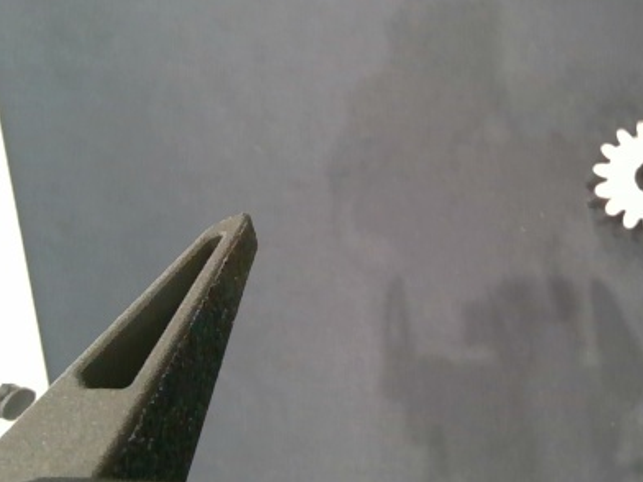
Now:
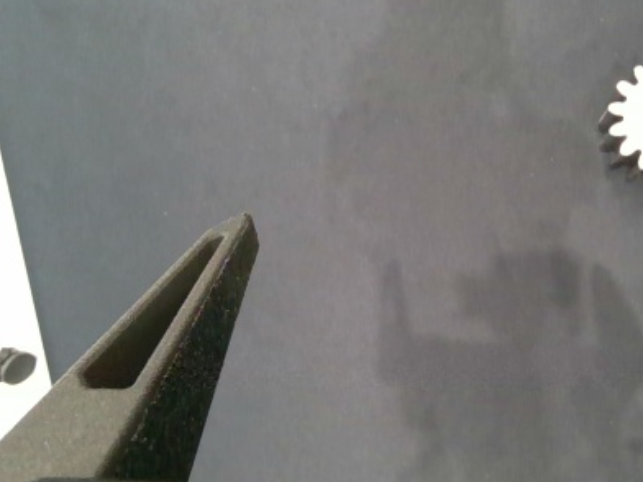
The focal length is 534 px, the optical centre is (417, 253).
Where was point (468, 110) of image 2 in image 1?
[461, 165]
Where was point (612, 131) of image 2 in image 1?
[598, 192]
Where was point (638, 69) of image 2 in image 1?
[621, 133]
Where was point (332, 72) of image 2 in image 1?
[332, 127]
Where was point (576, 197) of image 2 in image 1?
[564, 250]
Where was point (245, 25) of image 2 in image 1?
[250, 81]
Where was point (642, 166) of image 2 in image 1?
[627, 225]
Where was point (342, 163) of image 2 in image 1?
[340, 213]
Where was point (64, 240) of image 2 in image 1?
[69, 282]
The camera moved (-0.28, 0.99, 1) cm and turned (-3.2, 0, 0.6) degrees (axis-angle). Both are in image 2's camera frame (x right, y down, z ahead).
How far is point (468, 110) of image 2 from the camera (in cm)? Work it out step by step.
Match in image 1: (461, 165)
Lens distortion: small
Without the rotation = (461, 165) rotated by (3.2, 0, -0.6) degrees = (460, 134)
Shift in y = 134 - 110 = 24 px
Pixels from centre = 134 - 253 = -119 px
Depth = (focal length · move down - pixels from centre · move ahead) / shift = (534 · 0.99 - (-119) · 1) / 24 = (528.66 - (-119)) / 24 = 647.66 / 24 = 27.0 cm
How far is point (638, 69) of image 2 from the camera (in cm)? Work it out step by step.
Match in image 1: (621, 133)
Lens distortion: small
Without the rotation = (621, 133) rotated by (3.2, 0, -0.6) degrees = (622, 99)
Shift in y = 99 - 69 = 30 px
Pixels from centre = 99 - 253 = -154 px
Depth = (focal length · move down - pixels from centre · move ahead) / shift = (534 · 0.99 - (-154) · 1) / 30 = (528.66 - (-154)) / 30 = 682.66 / 30 = 22.8 cm
